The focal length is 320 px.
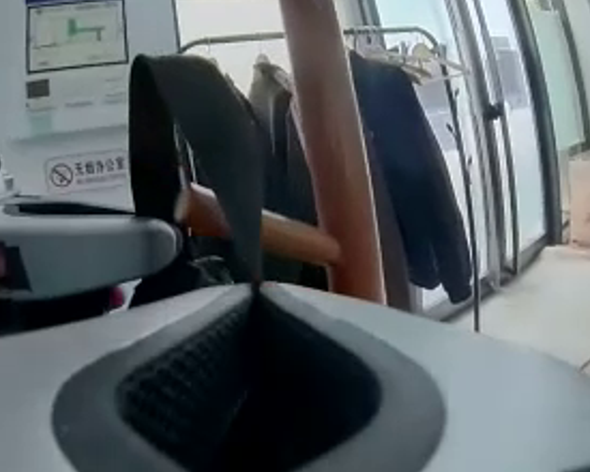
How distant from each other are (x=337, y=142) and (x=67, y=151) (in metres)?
0.894

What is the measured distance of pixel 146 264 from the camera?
139 millimetres

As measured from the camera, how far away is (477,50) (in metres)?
1.662

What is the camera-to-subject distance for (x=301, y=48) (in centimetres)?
15.0

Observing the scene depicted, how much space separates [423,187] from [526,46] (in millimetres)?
2184

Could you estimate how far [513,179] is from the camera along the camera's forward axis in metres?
1.908

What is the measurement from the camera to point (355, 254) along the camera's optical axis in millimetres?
175

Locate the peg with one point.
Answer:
(271, 228)

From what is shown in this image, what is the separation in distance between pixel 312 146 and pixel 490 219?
7.114ft

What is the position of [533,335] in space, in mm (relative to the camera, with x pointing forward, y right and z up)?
(1647, 1276, -610)

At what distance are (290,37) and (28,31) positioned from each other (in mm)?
963

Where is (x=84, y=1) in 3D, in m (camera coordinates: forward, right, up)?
(0.632, -0.600, 0.626)

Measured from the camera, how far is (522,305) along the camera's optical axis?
189.6cm

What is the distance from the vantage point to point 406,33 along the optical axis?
3.373 feet

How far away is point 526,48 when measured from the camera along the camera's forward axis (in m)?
1.927

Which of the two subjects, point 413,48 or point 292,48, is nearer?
point 292,48

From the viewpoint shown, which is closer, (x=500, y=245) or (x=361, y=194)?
(x=361, y=194)

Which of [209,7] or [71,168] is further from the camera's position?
[209,7]
